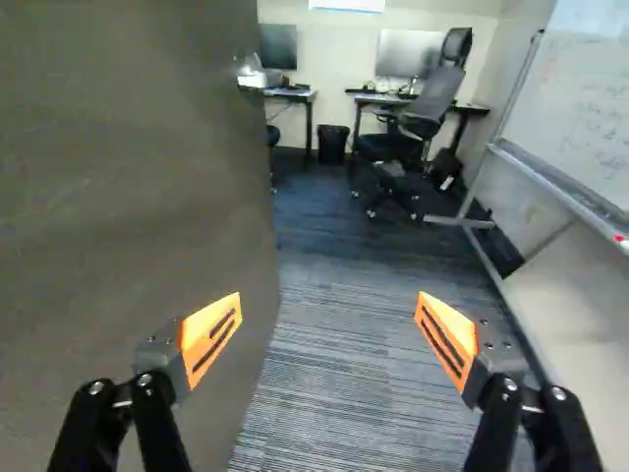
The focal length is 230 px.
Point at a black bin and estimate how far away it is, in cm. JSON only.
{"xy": [332, 137], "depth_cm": 268.3}
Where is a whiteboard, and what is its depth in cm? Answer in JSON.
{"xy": [568, 117], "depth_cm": 95.8}
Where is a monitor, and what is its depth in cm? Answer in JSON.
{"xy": [409, 53], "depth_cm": 224.5}
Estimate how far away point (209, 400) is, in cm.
57.2
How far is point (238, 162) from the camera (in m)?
0.568
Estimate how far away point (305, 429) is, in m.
0.835
